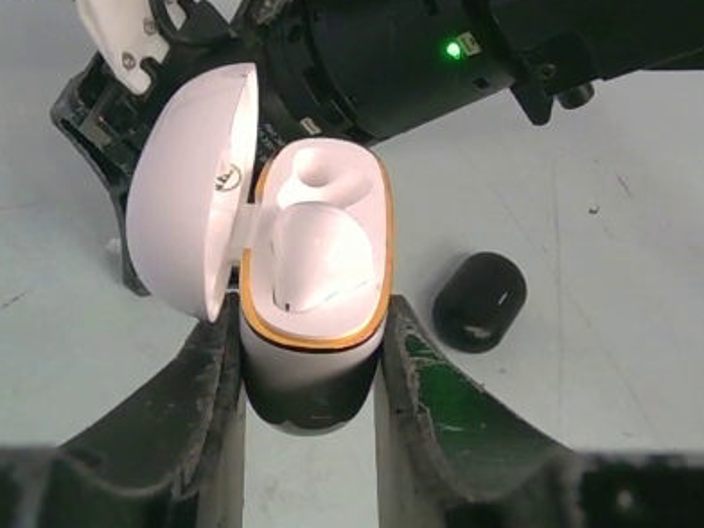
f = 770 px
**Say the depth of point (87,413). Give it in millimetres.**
315 mm

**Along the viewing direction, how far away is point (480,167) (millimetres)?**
494 mm

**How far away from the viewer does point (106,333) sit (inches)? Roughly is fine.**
13 in

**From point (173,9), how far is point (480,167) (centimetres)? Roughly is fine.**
27 cm

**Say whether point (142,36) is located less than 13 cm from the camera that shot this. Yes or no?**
No

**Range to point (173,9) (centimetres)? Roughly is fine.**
27 cm

